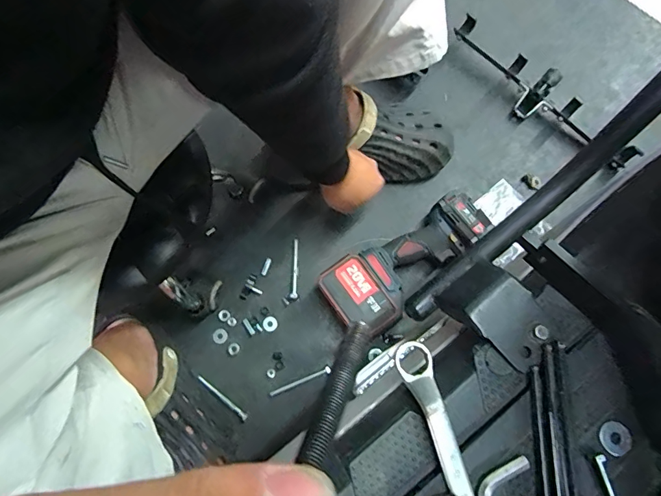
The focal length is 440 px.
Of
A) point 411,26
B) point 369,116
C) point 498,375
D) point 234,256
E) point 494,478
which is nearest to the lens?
point 494,478

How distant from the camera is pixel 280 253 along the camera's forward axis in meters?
0.70

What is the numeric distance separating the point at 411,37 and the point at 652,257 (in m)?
0.34

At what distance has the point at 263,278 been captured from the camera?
0.69 m

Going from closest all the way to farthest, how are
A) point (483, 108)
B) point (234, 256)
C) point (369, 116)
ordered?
1. point (369, 116)
2. point (234, 256)
3. point (483, 108)

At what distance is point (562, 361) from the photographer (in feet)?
1.03

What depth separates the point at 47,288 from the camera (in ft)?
1.17

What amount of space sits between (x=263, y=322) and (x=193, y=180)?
24.1 cm

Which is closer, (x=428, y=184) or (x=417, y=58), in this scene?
(x=417, y=58)

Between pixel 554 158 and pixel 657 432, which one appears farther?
pixel 554 158

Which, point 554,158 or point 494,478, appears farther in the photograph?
point 554,158

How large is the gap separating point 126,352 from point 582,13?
36.76 inches

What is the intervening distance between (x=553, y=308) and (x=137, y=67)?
385 mm

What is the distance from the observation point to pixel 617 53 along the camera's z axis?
78.4 centimetres

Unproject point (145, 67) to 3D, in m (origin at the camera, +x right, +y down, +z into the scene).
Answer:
(-0.155, -0.150, 0.370)

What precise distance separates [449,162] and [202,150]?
389 mm

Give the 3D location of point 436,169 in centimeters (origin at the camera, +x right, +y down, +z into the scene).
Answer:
(17.0, -12.6, 70.9)

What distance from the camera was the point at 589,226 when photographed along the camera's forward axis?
1.146 feet

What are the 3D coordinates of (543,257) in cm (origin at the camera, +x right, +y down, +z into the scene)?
(15.7, 0.7, 32.6)

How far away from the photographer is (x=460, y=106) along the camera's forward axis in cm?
77.3

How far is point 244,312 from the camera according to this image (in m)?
0.68

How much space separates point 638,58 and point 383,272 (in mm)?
613

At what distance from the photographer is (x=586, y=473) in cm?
30.1
